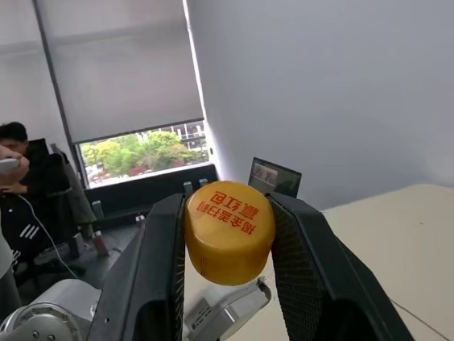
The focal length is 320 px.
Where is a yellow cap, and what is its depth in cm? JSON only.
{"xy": [229, 223], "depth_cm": 8.7}
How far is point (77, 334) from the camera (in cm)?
20.8
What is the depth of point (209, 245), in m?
0.083
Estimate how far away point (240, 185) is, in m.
0.100
